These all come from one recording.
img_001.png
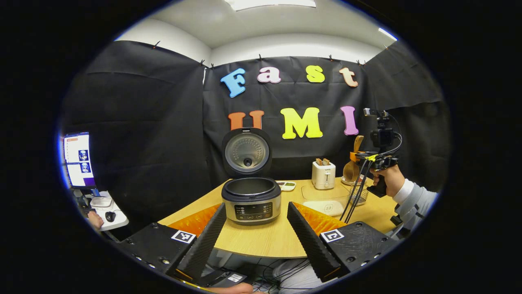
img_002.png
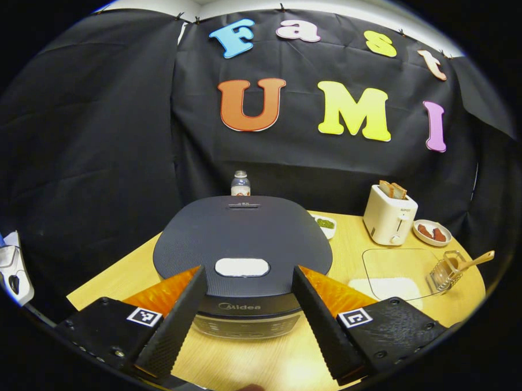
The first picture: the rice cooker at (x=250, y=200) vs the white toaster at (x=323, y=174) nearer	The rice cooker
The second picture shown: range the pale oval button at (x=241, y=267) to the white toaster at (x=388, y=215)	18.6 in
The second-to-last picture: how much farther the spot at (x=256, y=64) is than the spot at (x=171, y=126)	8.9 in
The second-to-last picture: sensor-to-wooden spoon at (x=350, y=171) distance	15.0 in
